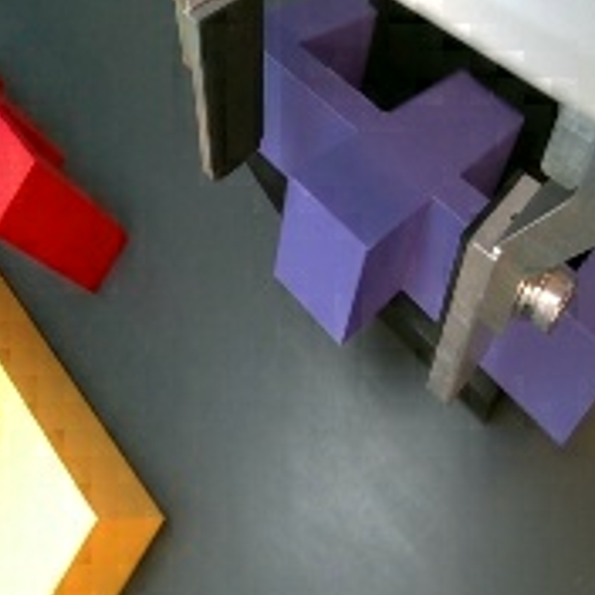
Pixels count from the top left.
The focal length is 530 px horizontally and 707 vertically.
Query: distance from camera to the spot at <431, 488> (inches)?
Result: approximately 8.4 inches
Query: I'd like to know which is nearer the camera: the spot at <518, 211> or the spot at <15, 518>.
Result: the spot at <518, 211>
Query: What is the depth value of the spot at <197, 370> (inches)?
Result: approximately 10.2 inches
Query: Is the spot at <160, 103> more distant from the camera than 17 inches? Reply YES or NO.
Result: NO
